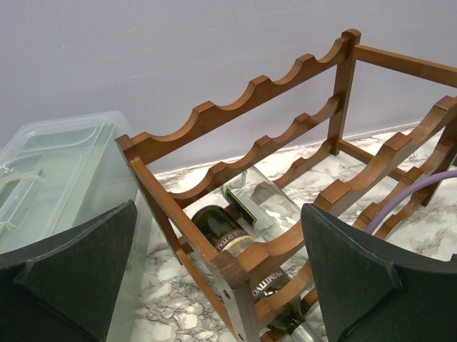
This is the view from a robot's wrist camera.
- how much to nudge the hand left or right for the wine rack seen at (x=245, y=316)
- right 1.8 centimetres
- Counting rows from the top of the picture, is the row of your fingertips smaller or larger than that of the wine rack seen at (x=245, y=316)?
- smaller
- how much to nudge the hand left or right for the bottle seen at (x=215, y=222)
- left 1.6 centimetres
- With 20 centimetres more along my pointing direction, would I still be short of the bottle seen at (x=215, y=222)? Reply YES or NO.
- NO
